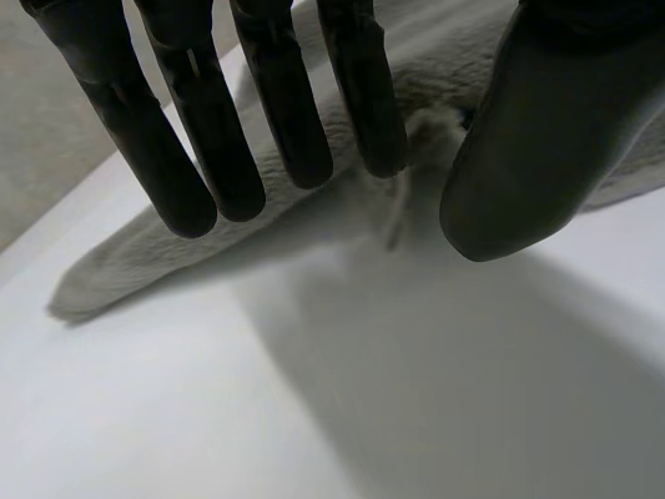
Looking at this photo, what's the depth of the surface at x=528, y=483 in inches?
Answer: approximately 4.8 in
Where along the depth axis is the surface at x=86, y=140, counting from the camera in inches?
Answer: approximately 24.2 in
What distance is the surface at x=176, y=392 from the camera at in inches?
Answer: approximately 8.4 in
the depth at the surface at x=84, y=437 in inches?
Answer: approximately 9.1 in
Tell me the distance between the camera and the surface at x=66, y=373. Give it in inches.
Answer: approximately 11.2 in
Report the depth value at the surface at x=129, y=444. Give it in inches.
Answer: approximately 8.3 in
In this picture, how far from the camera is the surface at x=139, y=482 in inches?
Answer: approximately 7.6 in
